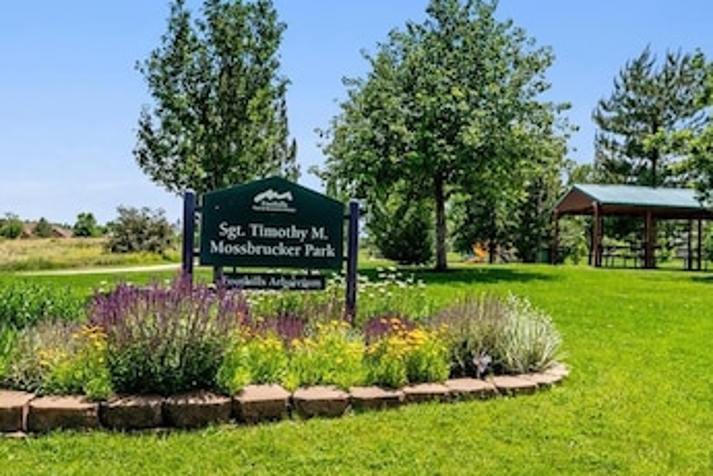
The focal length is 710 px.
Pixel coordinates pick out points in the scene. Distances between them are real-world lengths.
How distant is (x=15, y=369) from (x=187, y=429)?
1.40 m

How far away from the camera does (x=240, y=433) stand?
469cm

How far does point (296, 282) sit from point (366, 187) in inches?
478

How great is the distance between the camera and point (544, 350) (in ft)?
21.2

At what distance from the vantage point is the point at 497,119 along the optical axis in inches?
731

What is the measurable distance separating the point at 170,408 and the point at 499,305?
332 centimetres

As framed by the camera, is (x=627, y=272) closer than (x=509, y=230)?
Yes

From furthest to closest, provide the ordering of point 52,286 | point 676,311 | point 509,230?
1. point 509,230
2. point 676,311
3. point 52,286

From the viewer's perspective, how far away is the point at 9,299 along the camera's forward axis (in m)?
6.58

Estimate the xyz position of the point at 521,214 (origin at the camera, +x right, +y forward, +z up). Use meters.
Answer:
(7.76, 33.22, 1.09)

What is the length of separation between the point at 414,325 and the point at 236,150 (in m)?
17.2

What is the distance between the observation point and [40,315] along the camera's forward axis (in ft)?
21.5

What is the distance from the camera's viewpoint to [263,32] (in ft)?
76.7

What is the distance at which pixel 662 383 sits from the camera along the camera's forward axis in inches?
253

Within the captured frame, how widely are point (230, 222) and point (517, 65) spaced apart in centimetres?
1485

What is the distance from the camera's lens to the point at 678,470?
14.2ft

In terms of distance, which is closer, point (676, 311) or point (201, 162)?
point (676, 311)

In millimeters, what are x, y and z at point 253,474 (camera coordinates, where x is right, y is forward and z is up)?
(-598, 4091, -1375)

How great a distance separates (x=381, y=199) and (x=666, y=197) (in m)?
14.1

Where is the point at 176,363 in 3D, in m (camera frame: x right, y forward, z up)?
(-1.27, 5.03, -0.89)

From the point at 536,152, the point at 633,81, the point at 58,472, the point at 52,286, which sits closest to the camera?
the point at 58,472

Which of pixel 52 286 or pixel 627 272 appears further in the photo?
pixel 627 272

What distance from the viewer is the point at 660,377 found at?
6660mm
